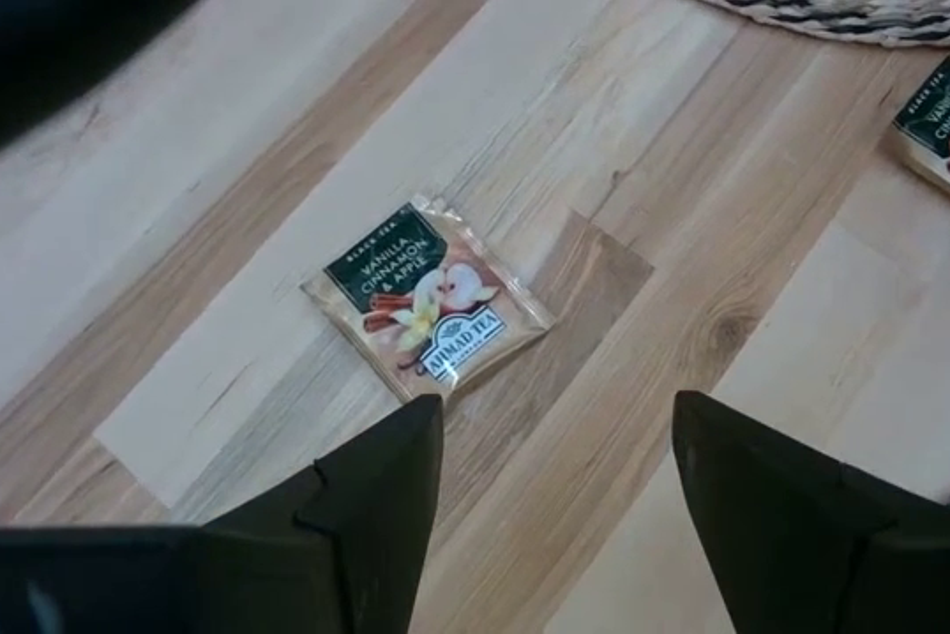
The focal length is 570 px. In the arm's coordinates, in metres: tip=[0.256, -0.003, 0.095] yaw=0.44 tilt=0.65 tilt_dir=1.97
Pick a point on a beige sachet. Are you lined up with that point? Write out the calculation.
Beige sachet: pixel (428, 302)
Spot straight below the gripper: (530, 457)
Gap right in the image ≈ -0.039 m
Gap up in the image ≈ 0.057 m
Image right, in the arm's axes = (cos(yaw), sin(yaw)) = (cos(0.44), sin(0.44)) = (0.905, 0.426)
Image up, in the arm's axes = (-sin(yaw), cos(yaw)) = (-0.426, 0.905)
Move = gap right × image right + gap up × image up = -0.039 × (0.905, 0.426) + 0.057 × (-0.426, 0.905) = (-0.060, 0.035) m
New position = tip + move = (0.256, -0.003) + (-0.060, 0.035) = (0.196, 0.032) m
Length of the move = √((-0.060)² + 0.035²) = 0.069 m
Lined up (within 0.02 m)? 0.069 ≥ 0.02, so no
